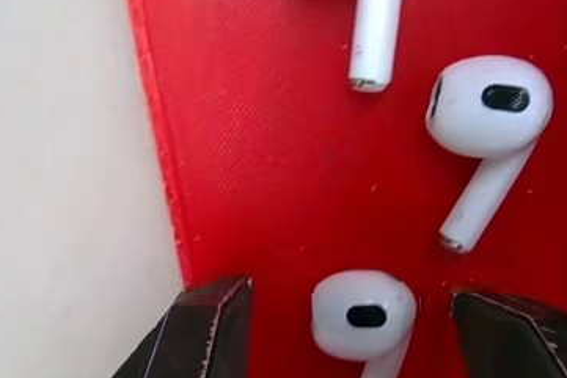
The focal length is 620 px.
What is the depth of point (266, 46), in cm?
9.4
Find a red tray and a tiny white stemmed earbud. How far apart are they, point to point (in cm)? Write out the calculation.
Red tray: at (303, 178), depth ≈ 10.1 cm
Tiny white stemmed earbud: at (362, 308), depth ≈ 10.1 cm
Gap across the image ≈ 2.3 cm
Depth gap = 10.1 - 10.1 = 0.0 cm
Straight-line distance = √(gap across the image² + depth gap²) = √(2.3² + 0.0²) = 2.3 cm
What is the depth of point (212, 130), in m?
0.098
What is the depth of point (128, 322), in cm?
11.1
